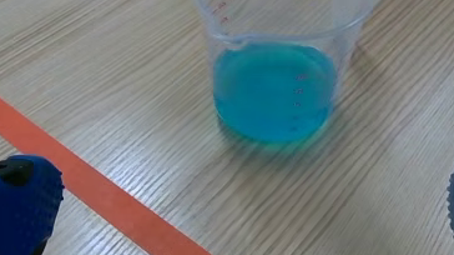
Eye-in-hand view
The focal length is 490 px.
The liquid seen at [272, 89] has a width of 6.7 centimetres.
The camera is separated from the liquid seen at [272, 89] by 25.9 centimetres.
